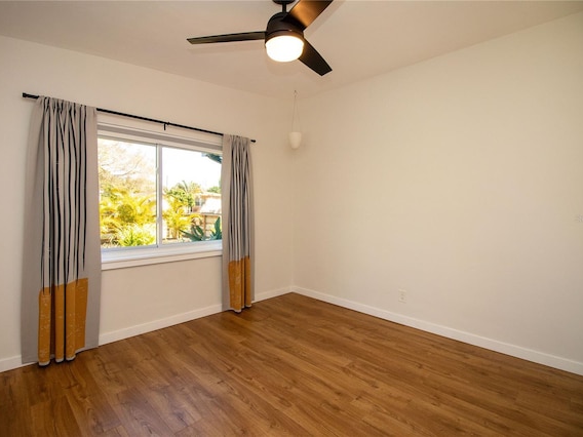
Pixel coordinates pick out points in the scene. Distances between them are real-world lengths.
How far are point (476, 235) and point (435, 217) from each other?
37cm

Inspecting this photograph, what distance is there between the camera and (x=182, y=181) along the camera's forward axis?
328 cm

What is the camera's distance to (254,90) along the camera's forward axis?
3.60 metres

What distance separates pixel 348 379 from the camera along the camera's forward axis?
2130 millimetres

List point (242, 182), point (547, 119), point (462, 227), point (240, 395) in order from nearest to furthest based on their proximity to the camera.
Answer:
point (240, 395) < point (547, 119) < point (462, 227) < point (242, 182)

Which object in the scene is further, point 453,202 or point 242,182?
point 242,182

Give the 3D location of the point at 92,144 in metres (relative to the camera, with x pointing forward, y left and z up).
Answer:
(2.48, 1.73, 0.65)

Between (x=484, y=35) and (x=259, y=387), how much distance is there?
3.28m

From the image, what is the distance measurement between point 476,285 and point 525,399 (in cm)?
93

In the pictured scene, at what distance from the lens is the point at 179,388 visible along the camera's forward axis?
6.54 ft

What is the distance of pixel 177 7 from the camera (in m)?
2.01

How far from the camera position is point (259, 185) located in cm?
381

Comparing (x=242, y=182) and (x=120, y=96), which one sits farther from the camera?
(x=242, y=182)

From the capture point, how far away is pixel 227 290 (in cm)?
341

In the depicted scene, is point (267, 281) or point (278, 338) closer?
point (278, 338)

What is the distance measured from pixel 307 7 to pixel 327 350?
8.20 ft

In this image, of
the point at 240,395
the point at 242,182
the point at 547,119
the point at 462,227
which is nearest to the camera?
the point at 240,395

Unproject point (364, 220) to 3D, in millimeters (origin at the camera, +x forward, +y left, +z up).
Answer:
(3419, -851, -18)

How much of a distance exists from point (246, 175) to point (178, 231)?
103cm

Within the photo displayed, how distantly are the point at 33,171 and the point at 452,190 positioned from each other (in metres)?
3.57

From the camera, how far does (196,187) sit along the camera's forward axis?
3.42 metres

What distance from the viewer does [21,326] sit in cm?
222

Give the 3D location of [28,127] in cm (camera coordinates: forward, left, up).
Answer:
(226, 210, 73)
